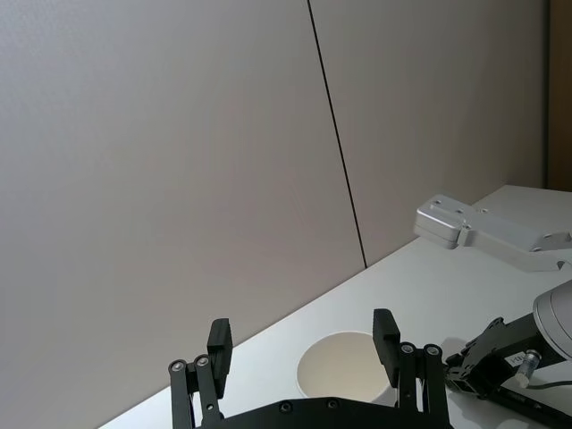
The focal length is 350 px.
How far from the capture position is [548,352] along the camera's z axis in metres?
0.26

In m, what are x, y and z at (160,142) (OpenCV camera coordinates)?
(-0.158, -0.083, 0.437)

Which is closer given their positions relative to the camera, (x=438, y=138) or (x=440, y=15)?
(x=440, y=15)

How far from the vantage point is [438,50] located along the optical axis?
2.021 feet

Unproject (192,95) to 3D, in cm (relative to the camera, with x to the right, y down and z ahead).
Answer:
(-12.0, -14.5, 44.6)

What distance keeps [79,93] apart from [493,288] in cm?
60.2

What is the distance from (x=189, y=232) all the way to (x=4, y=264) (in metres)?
0.20

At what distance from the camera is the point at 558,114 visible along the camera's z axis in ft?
2.50

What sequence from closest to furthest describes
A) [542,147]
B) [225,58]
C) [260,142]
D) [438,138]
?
[225,58] → [260,142] → [438,138] → [542,147]

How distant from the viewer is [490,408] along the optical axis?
13.84 inches

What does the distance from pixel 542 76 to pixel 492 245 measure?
71.8 cm

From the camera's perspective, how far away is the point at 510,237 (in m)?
0.26

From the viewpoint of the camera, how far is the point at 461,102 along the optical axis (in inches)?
26.47

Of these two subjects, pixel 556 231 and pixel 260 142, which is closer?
pixel 260 142

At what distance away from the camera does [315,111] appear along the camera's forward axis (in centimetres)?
53.3

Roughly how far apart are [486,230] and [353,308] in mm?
314

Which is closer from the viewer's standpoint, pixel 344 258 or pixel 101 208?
pixel 101 208

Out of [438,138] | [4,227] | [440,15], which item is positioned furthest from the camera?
[438,138]

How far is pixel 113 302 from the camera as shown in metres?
0.44

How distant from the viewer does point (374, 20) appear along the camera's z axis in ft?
1.78

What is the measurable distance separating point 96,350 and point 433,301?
466 mm

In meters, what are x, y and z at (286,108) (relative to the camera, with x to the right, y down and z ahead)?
(-0.002, -0.146, 0.510)

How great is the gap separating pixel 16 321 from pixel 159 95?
30.7 cm
